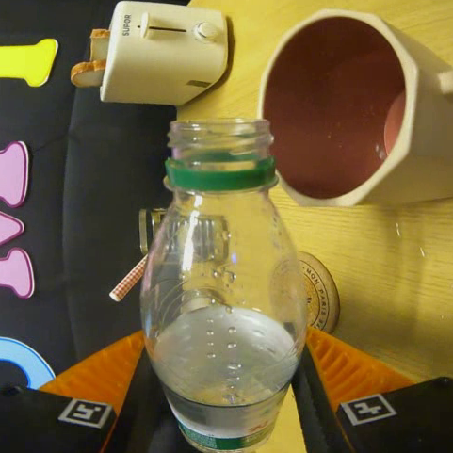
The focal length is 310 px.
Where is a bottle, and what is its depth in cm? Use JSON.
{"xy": [223, 285], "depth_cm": 8.7}
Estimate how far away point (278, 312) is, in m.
0.09
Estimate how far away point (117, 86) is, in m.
0.37
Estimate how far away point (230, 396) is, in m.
0.09
